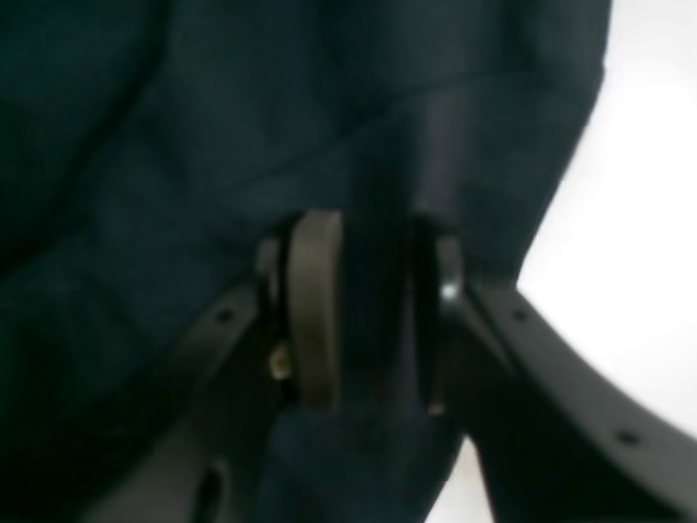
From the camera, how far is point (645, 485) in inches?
1.80

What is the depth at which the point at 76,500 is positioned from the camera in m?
0.048

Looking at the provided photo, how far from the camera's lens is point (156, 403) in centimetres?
6.5

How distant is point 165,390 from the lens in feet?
0.222
